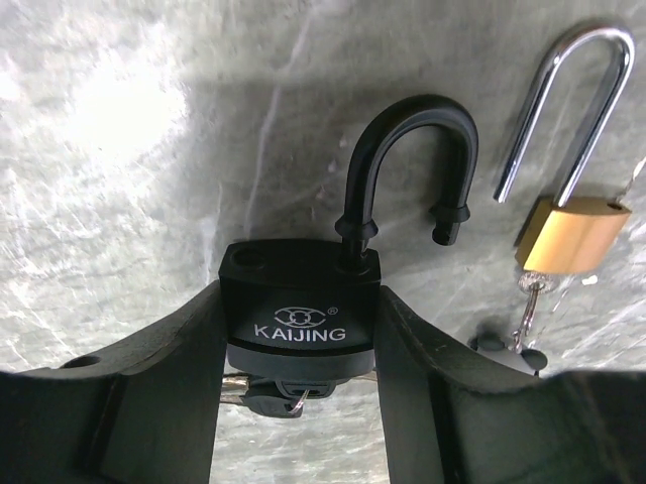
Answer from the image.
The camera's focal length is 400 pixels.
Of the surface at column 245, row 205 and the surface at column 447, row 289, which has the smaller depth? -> Looks like the surface at column 245, row 205.
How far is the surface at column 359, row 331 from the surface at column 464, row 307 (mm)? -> Roughly 65 mm in a straight line.
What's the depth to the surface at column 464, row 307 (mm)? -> Somewhere near 174 mm.
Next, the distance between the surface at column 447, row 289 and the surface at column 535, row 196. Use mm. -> Just about 51 mm.
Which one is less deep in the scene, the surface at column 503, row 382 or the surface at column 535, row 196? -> The surface at column 503, row 382, I think.
